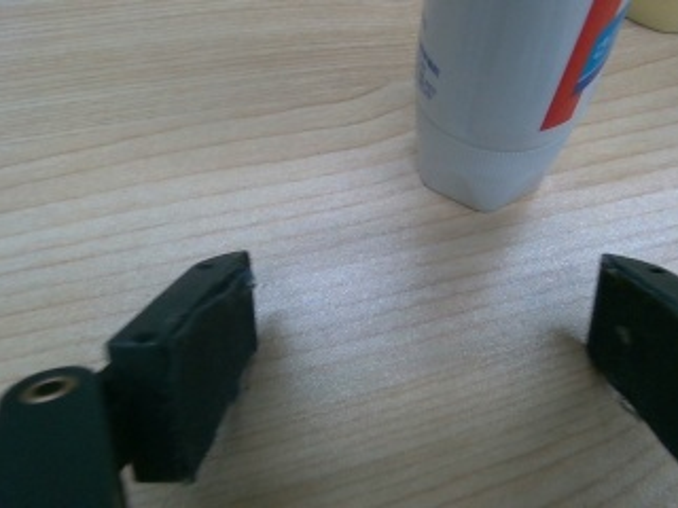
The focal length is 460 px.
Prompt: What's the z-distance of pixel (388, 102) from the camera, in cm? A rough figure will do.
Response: The distance from the camera to pixel (388, 102) is 14 centimetres.

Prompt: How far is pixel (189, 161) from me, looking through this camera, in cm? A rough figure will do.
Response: The depth of pixel (189, 161) is 13 centimetres.

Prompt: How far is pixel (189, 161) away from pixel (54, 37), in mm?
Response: distance from pixel (189, 161) to pixel (54, 37) is roughly 76 millimetres

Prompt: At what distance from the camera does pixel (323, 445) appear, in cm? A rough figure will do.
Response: The z-distance from the camera to pixel (323, 445) is 9 centimetres.

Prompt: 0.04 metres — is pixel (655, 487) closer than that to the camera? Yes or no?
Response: No.

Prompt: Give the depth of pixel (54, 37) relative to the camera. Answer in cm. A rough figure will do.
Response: The distance from the camera to pixel (54, 37) is 16 centimetres.

